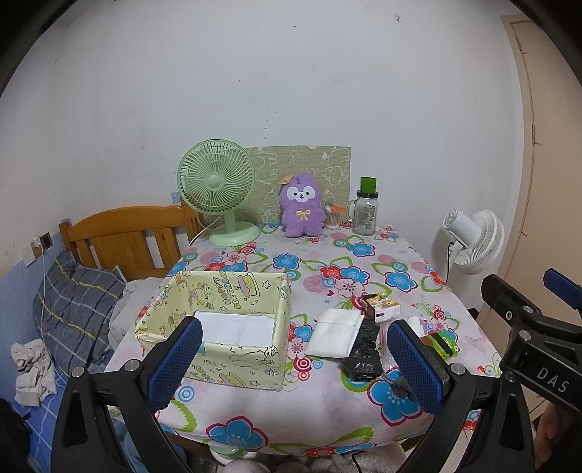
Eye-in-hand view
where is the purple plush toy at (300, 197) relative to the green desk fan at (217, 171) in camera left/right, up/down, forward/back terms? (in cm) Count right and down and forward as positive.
21.8, 3.4, 16.9
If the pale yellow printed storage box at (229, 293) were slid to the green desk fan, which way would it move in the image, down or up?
up
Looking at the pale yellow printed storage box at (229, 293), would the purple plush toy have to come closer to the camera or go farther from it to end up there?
closer
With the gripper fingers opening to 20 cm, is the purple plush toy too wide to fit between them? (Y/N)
N.
